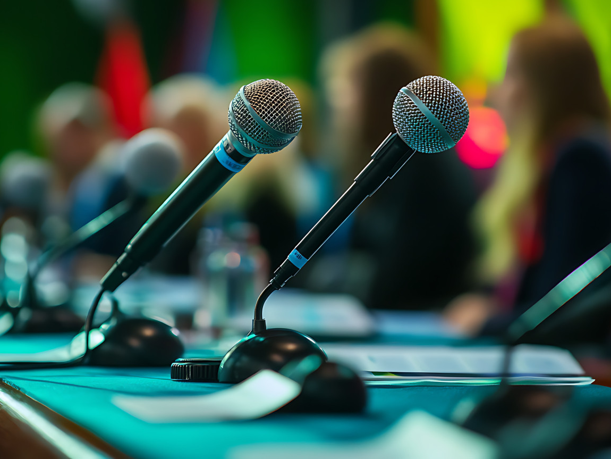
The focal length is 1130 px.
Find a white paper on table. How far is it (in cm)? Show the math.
Pixel: (460, 362)
Endpoints: (327, 353), (580, 366)
Size in pixels = sqrt((580 - 327)^2 + (366 - 353)^2) = 253 px
True size: about 19.8 cm
Distance = focal length * true size / size in pixels = 1130 * 19.8 / 253 = 88.4 cm
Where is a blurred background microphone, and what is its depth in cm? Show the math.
Pixel: (104, 229)
Endpoints: (24, 327), (175, 135)
Size in pixels = sqrt((175 - 24)^2 + (327 - 135)^2) = 244 px
True size: about 22.5 cm
Distance = focal length * true size / size in pixels = 1130 * 22.5 / 244 = 104.2 cm
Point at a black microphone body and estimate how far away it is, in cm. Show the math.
Pixel: (177, 210)
Endpoints: (103, 288), (235, 148)
Size in pixels = sqrt((235 - 103)^2 + (288 - 148)^2) = 192 px
True size: about 14.1 cm
Distance = focal length * true size / size in pixels = 1130 * 14.1 / 192 = 83.0 cm
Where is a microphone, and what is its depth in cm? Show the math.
Pixel: (417, 132)
Endpoints: (232, 381), (450, 82)
Size in pixels = sqrt((450 - 232)^2 + (381 - 82)^2) = 370 px
True size: about 24.9 cm
Distance = focal length * true size / size in pixels = 1130 * 24.9 / 370 = 76.0 cm
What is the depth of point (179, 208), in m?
0.83
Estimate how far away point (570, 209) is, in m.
1.53
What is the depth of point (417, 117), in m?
0.75
